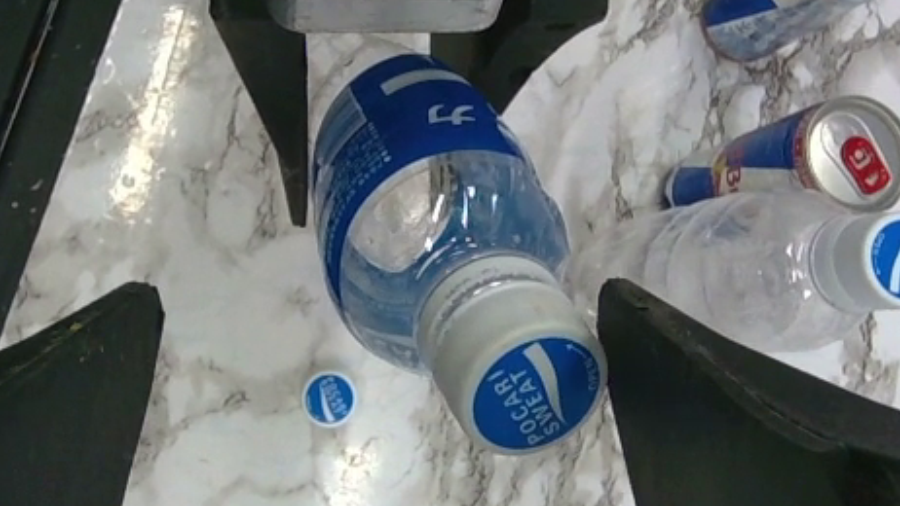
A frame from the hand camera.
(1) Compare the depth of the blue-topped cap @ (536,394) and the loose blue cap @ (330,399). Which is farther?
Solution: the loose blue cap
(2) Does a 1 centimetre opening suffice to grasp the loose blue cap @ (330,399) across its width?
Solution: no
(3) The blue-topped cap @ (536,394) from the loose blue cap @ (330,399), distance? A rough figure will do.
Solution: 27 centimetres
